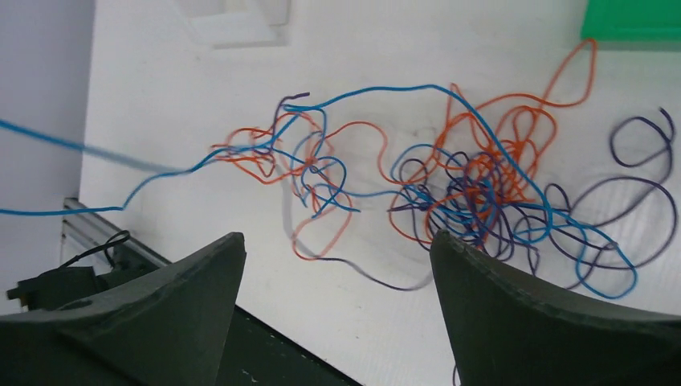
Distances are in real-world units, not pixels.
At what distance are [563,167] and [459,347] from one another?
175mm

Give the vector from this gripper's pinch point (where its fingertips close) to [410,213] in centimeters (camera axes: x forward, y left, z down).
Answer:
(14.1, -6.0, -0.3)

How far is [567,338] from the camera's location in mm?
61

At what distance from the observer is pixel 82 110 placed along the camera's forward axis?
64.1 centimetres

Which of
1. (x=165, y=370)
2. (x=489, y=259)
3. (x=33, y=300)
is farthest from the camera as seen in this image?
(x=33, y=300)

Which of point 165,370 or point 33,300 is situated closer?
point 165,370

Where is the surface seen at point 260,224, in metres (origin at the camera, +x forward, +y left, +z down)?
(0.383, 0.089, 0.032)

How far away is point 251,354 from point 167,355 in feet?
1.153

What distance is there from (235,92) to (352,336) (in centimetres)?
29.2

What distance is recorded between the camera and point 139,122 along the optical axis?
1.667 feet

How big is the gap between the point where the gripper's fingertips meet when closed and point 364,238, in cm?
16.8

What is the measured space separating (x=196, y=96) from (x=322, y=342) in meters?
0.330

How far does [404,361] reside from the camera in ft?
0.978

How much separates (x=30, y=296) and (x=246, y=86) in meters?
0.345

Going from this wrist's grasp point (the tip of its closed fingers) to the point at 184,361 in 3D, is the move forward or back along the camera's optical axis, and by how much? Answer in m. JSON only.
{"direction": "back", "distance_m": 0.057}

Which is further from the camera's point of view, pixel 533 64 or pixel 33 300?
pixel 33 300

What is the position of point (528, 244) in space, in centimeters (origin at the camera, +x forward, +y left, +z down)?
(24.5, -13.3, 3.4)

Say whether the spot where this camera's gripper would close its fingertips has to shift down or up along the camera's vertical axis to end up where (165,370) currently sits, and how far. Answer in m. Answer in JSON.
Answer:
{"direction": "down", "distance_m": 0.024}

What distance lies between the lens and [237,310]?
41.0 centimetres

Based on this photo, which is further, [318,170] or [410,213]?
[318,170]

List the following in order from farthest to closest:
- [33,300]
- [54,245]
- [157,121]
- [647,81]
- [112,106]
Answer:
[54,245] → [112,106] → [157,121] → [33,300] → [647,81]

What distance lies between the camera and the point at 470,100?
0.262 m

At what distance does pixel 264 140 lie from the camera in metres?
0.376

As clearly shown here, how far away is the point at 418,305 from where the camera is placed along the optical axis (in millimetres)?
289

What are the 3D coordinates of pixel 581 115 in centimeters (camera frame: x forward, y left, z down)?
(22.6, -15.8, -5.3)

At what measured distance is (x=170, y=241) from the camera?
476mm

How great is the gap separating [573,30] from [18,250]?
86.0 cm
